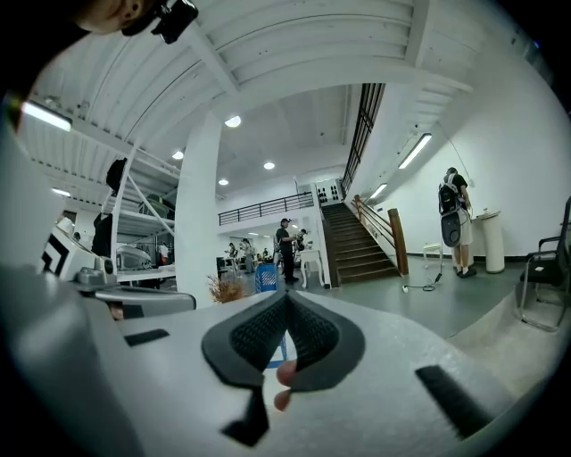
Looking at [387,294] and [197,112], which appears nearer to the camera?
[197,112]

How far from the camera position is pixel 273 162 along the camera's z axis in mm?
7166

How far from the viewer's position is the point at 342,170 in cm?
724.8

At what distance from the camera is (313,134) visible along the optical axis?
5.81 meters

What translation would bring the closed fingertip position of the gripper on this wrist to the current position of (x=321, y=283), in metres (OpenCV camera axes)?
(0.690, 1.125, 2.414)

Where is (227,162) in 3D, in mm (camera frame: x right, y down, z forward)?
(-3163, -3281, 6425)

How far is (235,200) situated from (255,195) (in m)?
1.48

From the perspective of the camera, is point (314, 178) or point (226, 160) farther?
point (314, 178)

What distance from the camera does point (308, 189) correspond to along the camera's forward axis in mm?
8070

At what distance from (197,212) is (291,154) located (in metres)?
7.12

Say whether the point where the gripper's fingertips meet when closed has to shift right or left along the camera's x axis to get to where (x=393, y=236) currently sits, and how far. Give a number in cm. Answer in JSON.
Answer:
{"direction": "right", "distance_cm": 206.1}

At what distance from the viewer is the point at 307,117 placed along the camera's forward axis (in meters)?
4.90

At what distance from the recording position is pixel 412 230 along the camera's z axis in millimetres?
2950

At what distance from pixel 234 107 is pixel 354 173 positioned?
14.057 ft

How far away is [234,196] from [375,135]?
26.834ft

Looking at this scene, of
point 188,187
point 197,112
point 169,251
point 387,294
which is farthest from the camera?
point 169,251

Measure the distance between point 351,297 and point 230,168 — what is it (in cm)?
776.4

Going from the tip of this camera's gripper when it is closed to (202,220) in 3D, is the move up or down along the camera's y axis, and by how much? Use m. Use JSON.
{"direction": "up", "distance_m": 0.083}

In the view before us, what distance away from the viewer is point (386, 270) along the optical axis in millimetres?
2187

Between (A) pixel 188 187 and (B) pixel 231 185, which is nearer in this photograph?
(A) pixel 188 187

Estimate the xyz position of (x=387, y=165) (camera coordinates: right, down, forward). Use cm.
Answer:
(261.3, -154.4, 286.3)

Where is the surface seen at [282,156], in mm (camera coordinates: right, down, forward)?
(-282, -3720, 6876)

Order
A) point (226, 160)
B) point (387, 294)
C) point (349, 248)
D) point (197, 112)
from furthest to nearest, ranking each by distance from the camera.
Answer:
point (226, 160)
point (349, 248)
point (387, 294)
point (197, 112)

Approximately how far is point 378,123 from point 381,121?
90 mm

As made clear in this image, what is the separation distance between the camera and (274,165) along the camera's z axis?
6.70m

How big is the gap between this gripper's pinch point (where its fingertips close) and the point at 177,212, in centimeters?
117.7

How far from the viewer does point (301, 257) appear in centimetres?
275.1
